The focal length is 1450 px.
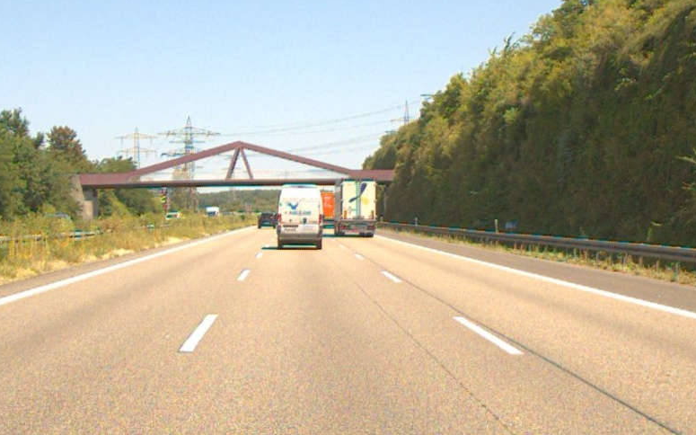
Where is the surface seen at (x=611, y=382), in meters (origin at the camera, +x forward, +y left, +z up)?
(13.53, -2.44, -1.46)

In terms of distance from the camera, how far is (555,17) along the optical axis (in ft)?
258

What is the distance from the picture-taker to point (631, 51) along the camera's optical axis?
5913 centimetres

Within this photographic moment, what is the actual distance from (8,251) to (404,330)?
19.8 meters

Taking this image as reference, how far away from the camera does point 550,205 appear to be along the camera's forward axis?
2859 inches

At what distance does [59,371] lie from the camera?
14.0 metres

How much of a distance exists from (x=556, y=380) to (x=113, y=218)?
166ft

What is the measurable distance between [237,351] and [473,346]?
9.40 ft

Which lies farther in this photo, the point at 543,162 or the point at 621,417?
the point at 543,162

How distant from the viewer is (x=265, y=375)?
45.3 feet

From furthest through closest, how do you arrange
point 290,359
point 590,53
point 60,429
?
point 590,53
point 290,359
point 60,429

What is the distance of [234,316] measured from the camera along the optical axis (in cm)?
2181

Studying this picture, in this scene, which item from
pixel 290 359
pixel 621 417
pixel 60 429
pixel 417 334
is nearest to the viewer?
pixel 60 429

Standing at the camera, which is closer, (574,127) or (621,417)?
(621,417)

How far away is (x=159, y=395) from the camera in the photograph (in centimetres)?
1227

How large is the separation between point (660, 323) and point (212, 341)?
23.9ft

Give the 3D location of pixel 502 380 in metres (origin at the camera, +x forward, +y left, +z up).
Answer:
(13.60, -1.45, -1.45)

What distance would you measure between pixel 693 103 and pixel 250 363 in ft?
119

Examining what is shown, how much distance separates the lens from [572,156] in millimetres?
68457

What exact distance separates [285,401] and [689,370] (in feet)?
15.3

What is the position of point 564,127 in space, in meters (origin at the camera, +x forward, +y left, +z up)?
(71.16, -10.60, 4.20)

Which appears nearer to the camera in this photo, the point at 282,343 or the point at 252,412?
the point at 252,412

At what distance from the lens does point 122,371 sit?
1403 cm
